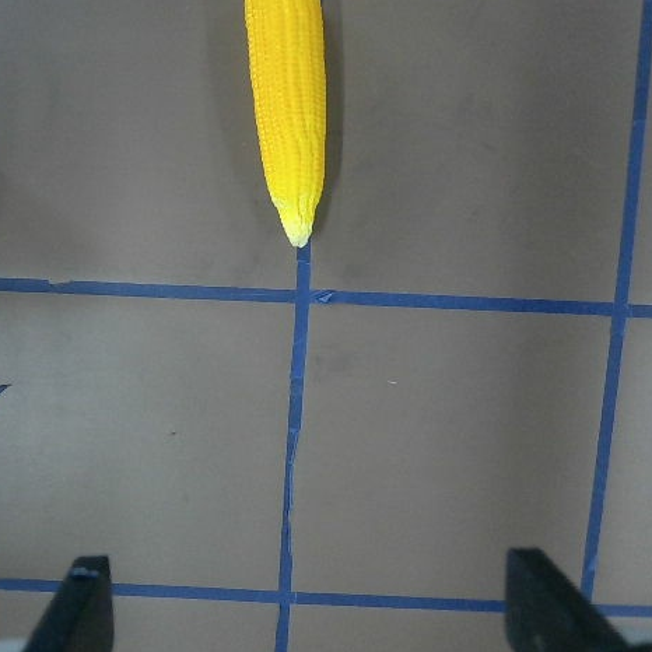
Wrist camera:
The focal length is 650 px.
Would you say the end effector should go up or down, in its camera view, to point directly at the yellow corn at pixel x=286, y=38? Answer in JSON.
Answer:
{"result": "up"}
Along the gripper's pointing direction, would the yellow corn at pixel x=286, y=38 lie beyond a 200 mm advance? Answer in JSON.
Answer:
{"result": true}
